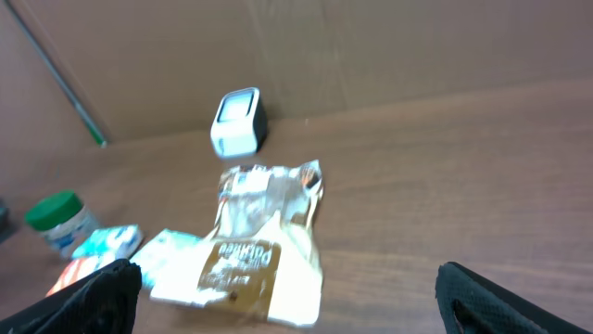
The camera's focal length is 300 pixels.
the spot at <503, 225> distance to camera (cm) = 28.2
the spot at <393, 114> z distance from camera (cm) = 54.5
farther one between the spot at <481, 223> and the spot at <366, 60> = spot at <366, 60>
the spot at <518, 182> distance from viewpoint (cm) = 32.2
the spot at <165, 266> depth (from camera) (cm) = 32.9
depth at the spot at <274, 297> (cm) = 26.8
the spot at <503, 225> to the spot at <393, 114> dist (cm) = 30.3
